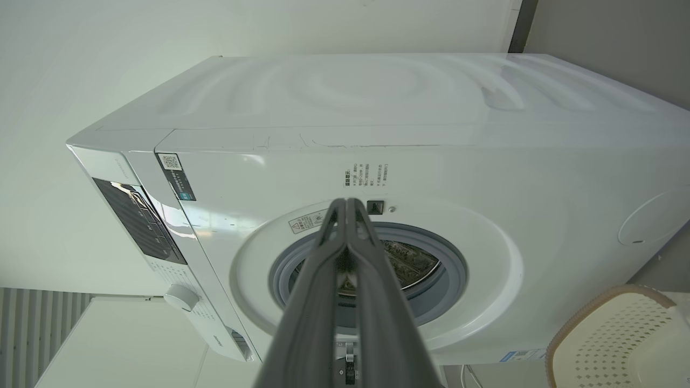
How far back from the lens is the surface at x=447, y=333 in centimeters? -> I'd estimate 56.9 cm.
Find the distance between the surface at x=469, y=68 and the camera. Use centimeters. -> 55.9 cm, roughly.
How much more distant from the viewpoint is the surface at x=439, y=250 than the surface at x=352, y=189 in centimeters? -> I'd say 9.2 cm.
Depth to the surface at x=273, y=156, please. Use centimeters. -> Looks like 28.2 cm.
